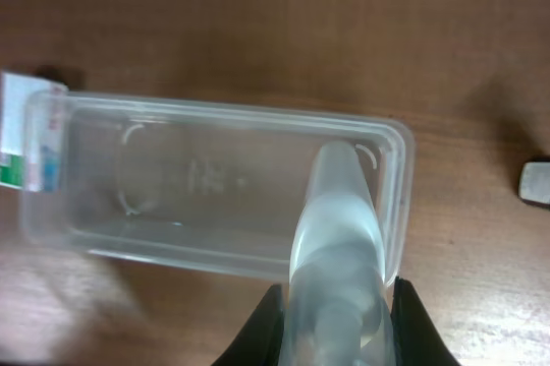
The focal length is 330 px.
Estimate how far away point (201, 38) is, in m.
0.357
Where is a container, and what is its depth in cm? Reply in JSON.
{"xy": [166, 179], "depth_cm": 37.1}
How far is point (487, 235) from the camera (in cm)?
34.1
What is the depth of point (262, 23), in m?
0.350
